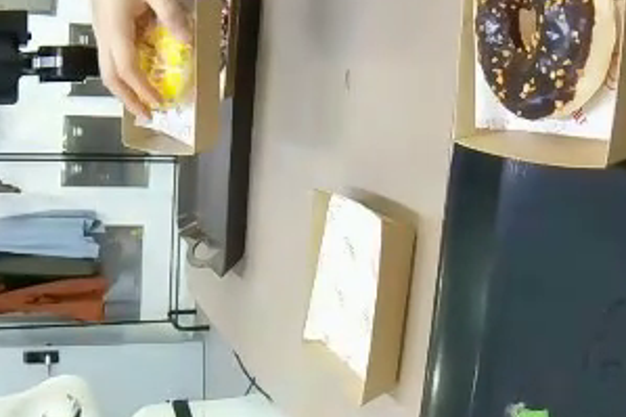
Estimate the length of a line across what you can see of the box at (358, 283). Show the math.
Actual size ≈ 15.4 cm
Endpoints: (349, 396), (365, 204)
Size in the image = √((365 - 349)² + (396 - 204)²) = 193 px
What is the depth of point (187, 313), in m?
4.504
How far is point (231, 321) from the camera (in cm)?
97.6
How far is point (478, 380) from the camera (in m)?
0.450
